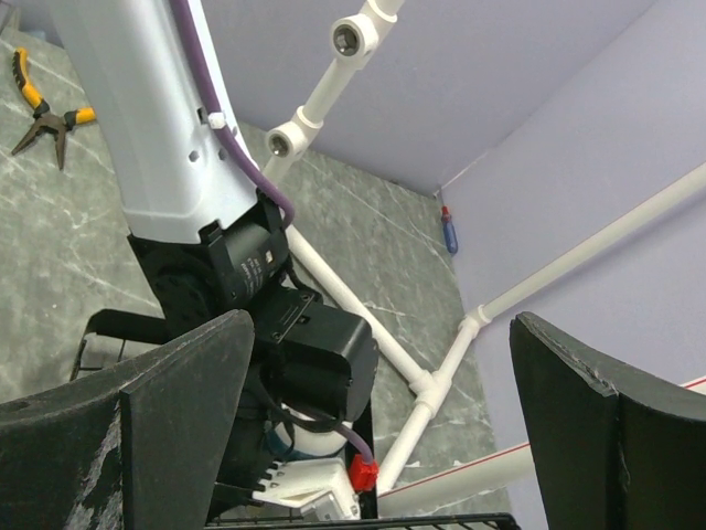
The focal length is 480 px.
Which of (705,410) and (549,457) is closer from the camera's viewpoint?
(705,410)

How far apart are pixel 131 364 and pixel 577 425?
9.1 centimetres

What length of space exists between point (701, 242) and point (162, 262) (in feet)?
1.957

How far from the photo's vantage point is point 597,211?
0.671 m

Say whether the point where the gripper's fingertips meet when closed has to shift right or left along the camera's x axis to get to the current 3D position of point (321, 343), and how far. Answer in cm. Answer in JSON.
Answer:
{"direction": "left", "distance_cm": 2.7}

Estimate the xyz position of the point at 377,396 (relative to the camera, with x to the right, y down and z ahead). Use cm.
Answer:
(3.4, 17.5, 63.5)

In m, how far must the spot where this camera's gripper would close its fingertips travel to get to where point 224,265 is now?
0.143

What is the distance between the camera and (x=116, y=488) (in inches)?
3.27

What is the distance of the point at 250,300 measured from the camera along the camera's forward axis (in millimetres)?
309

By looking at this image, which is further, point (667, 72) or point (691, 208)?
point (667, 72)

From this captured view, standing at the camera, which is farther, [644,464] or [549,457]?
[549,457]

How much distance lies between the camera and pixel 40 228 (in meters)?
0.510

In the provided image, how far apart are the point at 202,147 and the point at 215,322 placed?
0.143 meters

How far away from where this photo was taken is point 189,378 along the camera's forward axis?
0.110 m

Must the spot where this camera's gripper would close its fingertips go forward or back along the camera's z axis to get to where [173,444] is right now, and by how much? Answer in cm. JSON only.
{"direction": "back", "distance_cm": 4.7}

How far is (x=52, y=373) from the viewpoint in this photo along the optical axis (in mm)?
451

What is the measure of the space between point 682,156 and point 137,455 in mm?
706

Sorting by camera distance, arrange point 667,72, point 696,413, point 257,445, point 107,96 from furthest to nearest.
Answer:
point 667,72 > point 257,445 > point 107,96 > point 696,413

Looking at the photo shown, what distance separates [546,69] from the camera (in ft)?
2.459

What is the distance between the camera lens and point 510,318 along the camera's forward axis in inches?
29.71

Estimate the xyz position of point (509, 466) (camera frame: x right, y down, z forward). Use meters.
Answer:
(0.125, 0.161, 0.372)

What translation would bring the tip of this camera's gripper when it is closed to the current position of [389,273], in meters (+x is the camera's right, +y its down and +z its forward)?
(0.052, -0.005, 0.623)

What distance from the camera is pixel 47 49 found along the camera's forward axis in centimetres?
62.7

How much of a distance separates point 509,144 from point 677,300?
1.377 ft

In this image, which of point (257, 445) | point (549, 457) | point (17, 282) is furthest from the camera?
point (17, 282)

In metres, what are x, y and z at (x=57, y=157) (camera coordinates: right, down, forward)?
(-0.323, -0.119, 0.556)

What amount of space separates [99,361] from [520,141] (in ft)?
2.354
